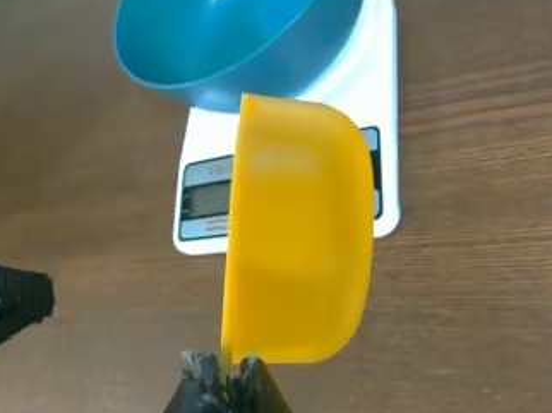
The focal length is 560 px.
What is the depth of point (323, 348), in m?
0.107
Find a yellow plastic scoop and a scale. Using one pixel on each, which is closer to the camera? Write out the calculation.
Yellow plastic scoop: at (299, 257), depth ≈ 10.2 cm
Scale: at (355, 84), depth ≈ 33.7 cm
Comparison: 10.2 < 33.7
Answer: yellow plastic scoop
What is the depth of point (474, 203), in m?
0.289
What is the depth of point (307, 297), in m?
0.103
